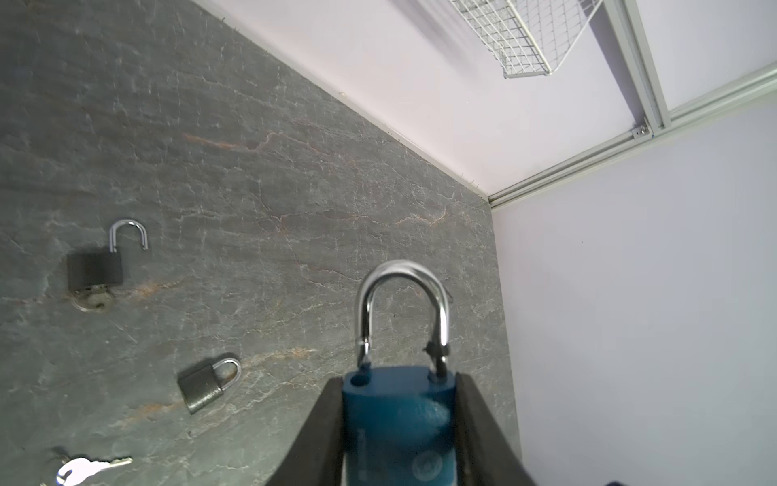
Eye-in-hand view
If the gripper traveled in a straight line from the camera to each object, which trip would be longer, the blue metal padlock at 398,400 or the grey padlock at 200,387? The grey padlock
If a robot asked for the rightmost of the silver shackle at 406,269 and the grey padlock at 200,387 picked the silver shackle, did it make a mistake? No
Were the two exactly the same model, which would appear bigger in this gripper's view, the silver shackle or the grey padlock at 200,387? The silver shackle
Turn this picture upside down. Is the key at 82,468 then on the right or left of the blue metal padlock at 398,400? Right
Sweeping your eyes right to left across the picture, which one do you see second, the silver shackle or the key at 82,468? The key
